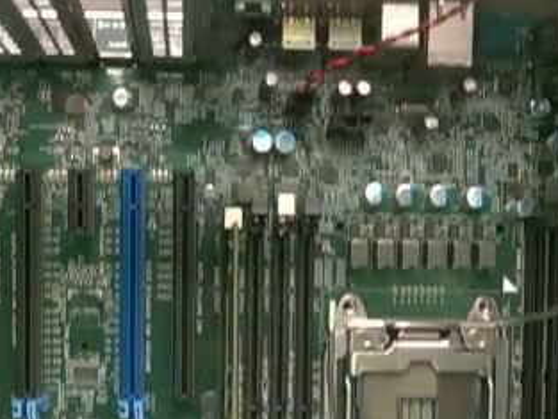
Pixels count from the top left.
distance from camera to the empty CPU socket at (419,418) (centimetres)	28.4
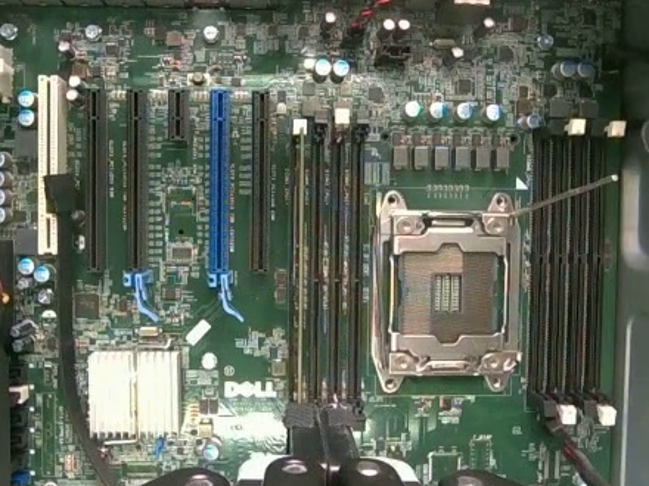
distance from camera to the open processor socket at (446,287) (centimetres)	30.2
